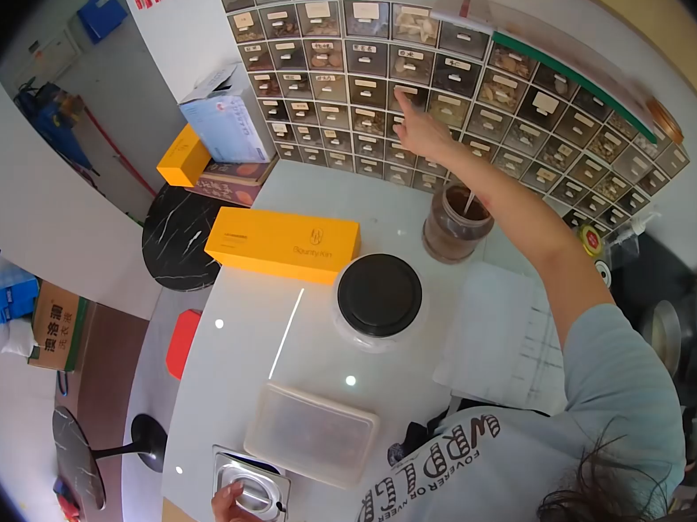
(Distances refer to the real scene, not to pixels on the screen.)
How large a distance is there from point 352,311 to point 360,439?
0.267 m

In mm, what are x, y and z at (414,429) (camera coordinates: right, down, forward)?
(114, 296, 400)

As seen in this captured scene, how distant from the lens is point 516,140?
0.420m

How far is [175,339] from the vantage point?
2.876 ft

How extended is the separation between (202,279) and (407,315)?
657mm

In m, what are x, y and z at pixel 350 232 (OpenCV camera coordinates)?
(0.004, -0.056, 0.540)

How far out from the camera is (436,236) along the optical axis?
532 millimetres

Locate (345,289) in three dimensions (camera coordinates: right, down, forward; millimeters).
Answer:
(-4, 41, 391)

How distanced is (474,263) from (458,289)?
0.083m

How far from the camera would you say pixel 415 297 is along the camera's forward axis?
37.5 cm

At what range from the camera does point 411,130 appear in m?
0.380

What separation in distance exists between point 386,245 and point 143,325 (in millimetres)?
1815

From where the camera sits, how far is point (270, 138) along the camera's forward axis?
66.0 centimetres

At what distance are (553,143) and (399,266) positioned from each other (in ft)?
1.472

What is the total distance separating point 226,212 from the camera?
576 millimetres

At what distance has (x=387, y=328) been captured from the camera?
367 millimetres

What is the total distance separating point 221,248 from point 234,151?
33.2 cm

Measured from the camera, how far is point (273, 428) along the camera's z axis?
401 millimetres
